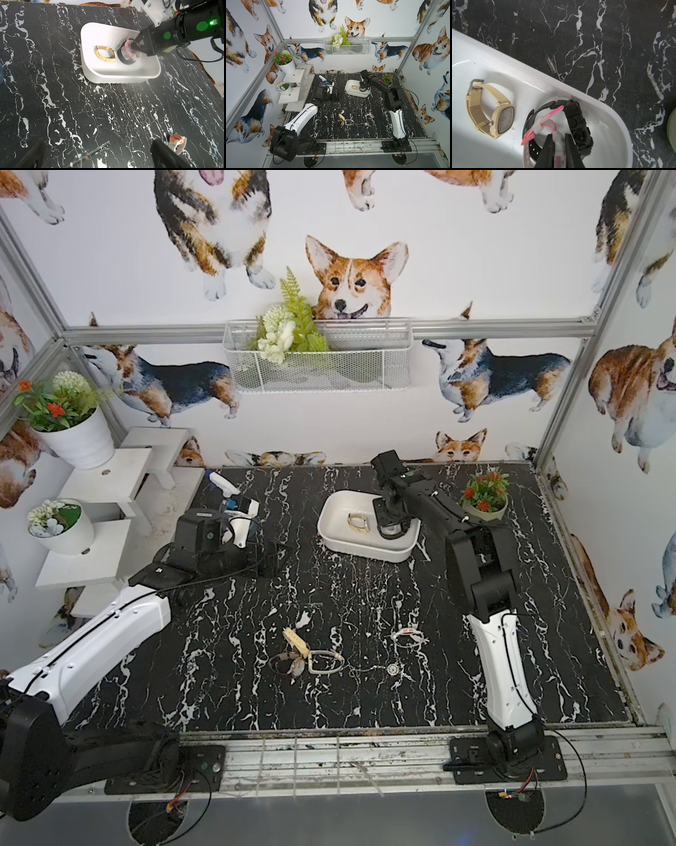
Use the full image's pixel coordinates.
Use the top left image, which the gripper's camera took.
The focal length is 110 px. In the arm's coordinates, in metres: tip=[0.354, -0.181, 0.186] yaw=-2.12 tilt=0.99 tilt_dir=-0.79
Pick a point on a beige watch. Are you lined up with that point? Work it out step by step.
Beige watch: pixel (105, 54)
Spot straight below the gripper: (71, 144)
Gap right in the image ≈ 0.083 m
Gap up in the image ≈ 0.242 m
Image right, in the arm's axes = (cos(yaw), sin(yaw)) = (cos(-2.12), sin(-2.12)) = (-0.522, -0.853)
Image up, in the arm's axes = (-sin(yaw), cos(yaw)) = (0.853, -0.522)
Move = gap right × image right + gap up × image up = 0.083 × (-0.522, -0.853) + 0.242 × (0.853, -0.522) = (0.163, -0.197) m
Target = tip + move = (0.354, -0.181) + (0.163, -0.197) = (0.517, -0.378) m
Length of the move = √(0.163² + (-0.197)²) = 0.256 m
Lined up (within 0.02 m)? 0.256 ≥ 0.02, so no
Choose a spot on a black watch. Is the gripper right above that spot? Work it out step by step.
Black watch: pixel (125, 61)
Spot straight below the gripper: (71, 144)
Gap right in the image ≈ 0.146 m
Gap up in the image ≈ 0.223 m
Image right, in the arm's axes = (cos(yaw), sin(yaw)) = (cos(-2.12), sin(-2.12)) = (-0.522, -0.853)
Image up, in the arm's axes = (-sin(yaw), cos(yaw)) = (0.853, -0.522)
Move = gap right × image right + gap up × image up = 0.146 × (-0.522, -0.853) + 0.223 × (0.853, -0.522) = (0.114, -0.241) m
Target = tip + move = (0.354, -0.181) + (0.114, -0.241) = (0.468, -0.422) m
Length of the move = √(0.114² + (-0.241)²) = 0.267 m
Lined up (within 0.02 m)? 0.267 ≥ 0.02, so no
